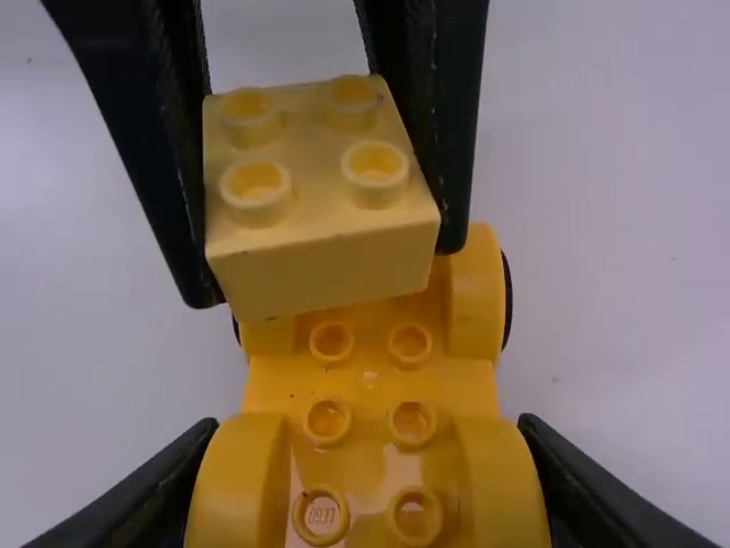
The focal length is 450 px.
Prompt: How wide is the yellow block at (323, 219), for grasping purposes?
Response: Best guess: 3.1 centimetres.

